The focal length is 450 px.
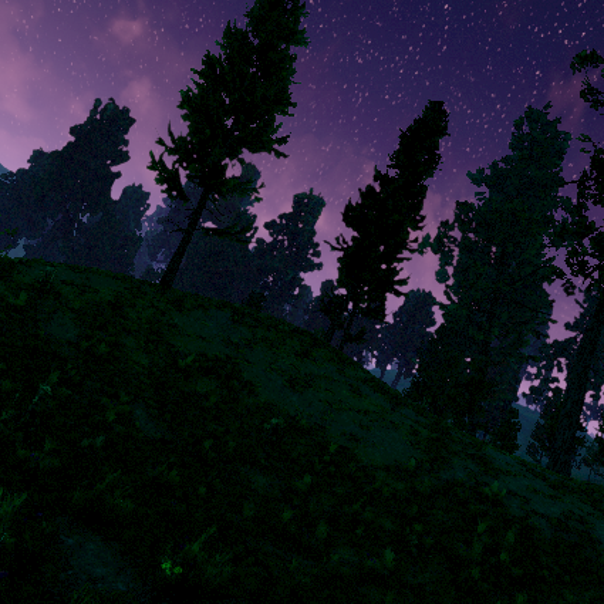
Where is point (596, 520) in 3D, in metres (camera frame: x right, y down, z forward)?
(8.83, 6.58, 12.58)

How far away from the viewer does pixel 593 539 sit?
10854 mm

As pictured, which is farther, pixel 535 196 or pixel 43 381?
pixel 535 196

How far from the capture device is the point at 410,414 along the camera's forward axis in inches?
714

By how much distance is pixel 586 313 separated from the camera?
74033mm

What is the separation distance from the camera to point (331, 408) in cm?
1546

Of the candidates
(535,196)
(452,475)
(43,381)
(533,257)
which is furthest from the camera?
(535,196)

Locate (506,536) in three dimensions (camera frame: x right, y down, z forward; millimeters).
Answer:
(4516, 5167, 9464)

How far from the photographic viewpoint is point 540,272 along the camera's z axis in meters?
66.4

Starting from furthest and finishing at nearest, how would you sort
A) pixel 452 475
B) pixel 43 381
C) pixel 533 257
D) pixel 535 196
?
1. pixel 535 196
2. pixel 533 257
3. pixel 452 475
4. pixel 43 381

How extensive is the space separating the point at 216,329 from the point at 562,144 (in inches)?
2895

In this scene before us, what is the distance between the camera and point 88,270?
17.6m

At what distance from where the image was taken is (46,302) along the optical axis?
1372 cm

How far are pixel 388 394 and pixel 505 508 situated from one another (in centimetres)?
839

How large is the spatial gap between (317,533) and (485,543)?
440 centimetres

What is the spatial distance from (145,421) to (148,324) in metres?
4.72

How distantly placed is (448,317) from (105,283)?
163 feet

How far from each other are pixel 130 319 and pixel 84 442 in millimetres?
7959

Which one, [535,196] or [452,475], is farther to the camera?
[535,196]

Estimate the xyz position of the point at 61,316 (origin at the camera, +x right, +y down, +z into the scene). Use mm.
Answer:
(-6494, 407, 13460)

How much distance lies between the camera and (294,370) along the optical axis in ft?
55.3

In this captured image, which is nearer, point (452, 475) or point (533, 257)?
point (452, 475)

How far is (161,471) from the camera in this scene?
7609 mm
